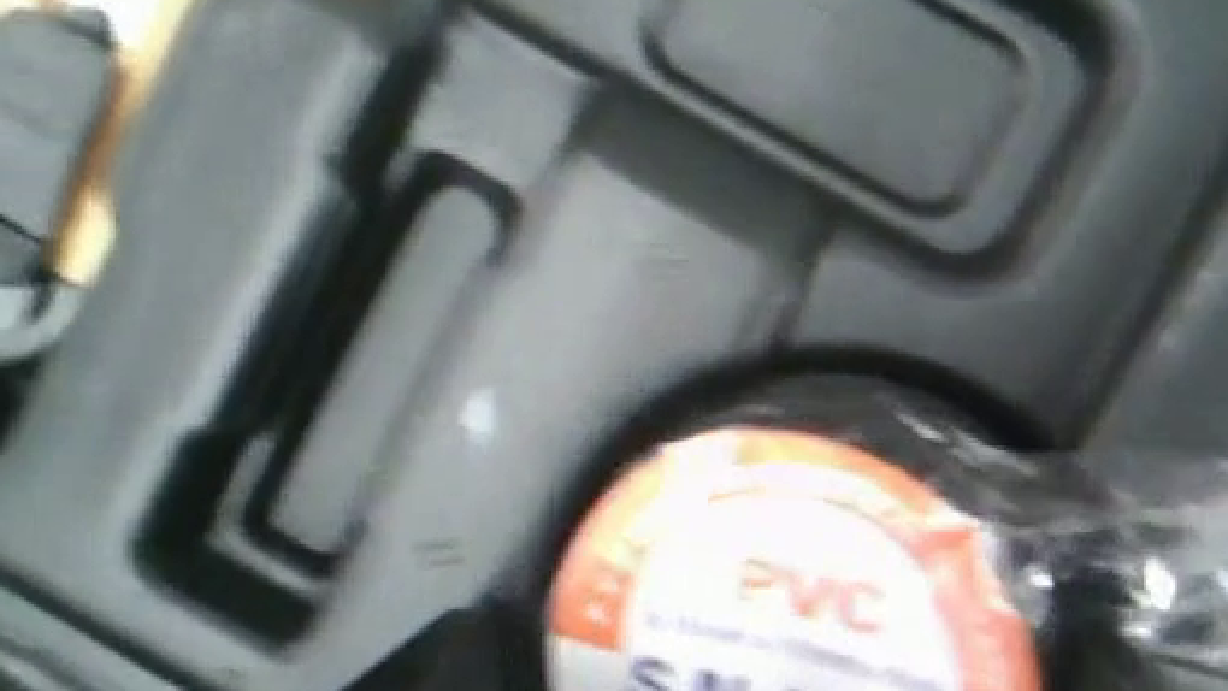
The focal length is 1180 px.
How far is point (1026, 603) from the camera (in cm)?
10.9
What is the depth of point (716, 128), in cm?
12.7
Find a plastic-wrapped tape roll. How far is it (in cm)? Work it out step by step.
Position in the image: (798, 684)
Endpoints: (550, 682), (1034, 634)
Size in pixels = √((1034 − 550)² + (682 − 634)²) = 486 px
True size ≈ 4.6 cm
Depth = focal length × true size ÷ size in pixels = 1180 × 4.6 ÷ 486 = 11.2 cm
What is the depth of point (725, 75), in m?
0.13
